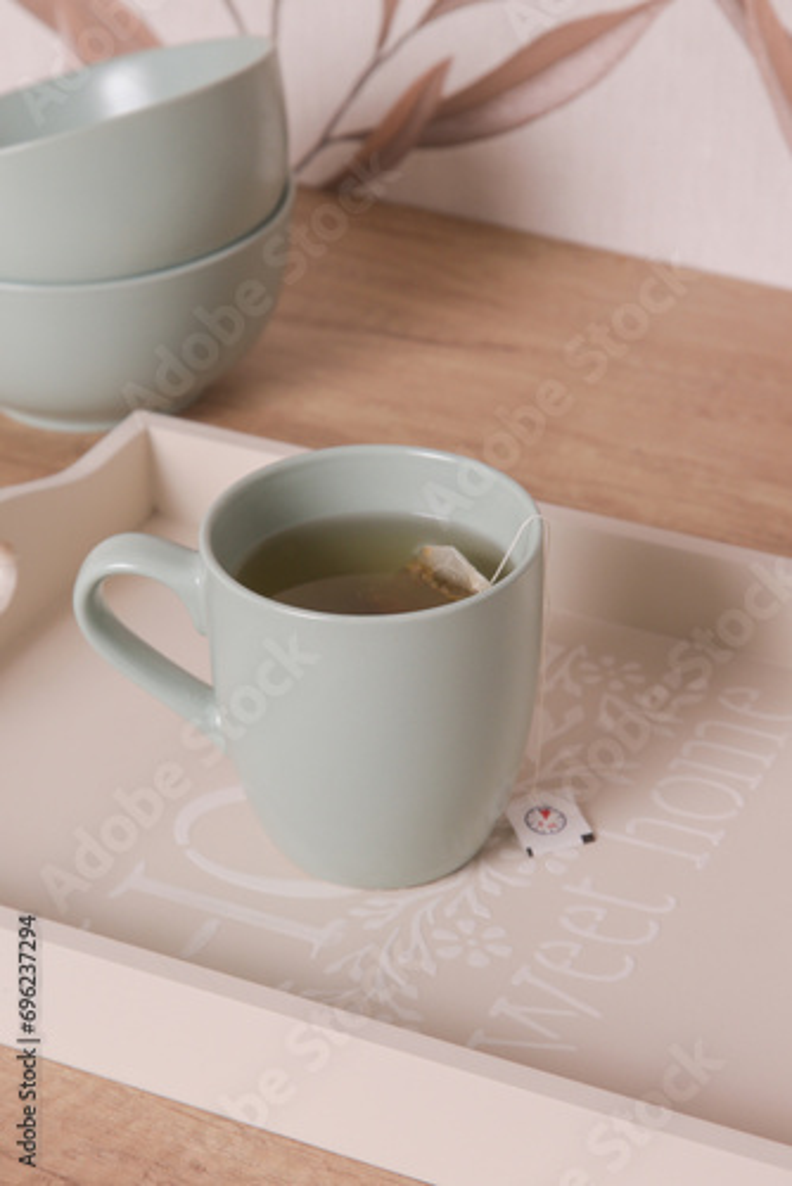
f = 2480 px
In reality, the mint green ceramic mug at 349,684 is 98mm wide.
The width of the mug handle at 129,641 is 31mm.
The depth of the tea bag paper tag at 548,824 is 657mm.
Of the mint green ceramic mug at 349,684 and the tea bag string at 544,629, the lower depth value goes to the mint green ceramic mug.
